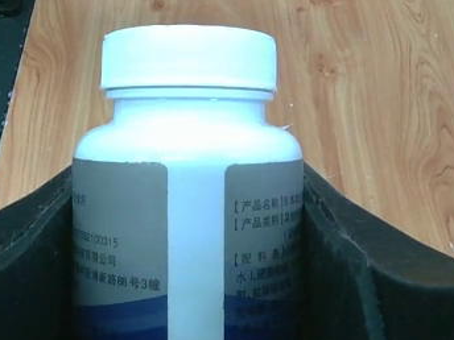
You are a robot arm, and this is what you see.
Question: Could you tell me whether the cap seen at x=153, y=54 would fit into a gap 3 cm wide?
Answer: Yes.

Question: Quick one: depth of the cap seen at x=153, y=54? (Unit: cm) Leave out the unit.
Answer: 9.8

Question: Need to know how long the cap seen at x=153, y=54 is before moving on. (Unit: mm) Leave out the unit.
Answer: 36

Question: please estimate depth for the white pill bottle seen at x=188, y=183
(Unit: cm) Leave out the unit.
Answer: 8.9

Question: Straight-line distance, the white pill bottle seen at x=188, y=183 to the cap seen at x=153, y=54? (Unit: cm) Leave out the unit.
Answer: 2.6

